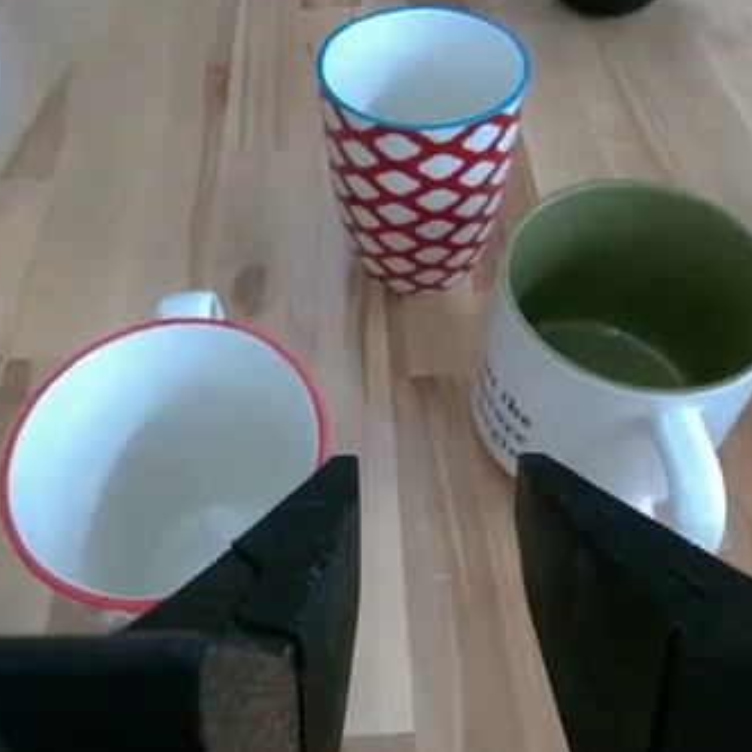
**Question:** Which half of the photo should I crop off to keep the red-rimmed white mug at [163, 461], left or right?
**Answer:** right

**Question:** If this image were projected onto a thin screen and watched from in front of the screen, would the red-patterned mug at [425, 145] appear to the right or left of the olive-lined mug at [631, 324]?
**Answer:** left

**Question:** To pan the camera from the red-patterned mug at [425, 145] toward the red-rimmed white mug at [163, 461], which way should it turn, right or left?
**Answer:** left

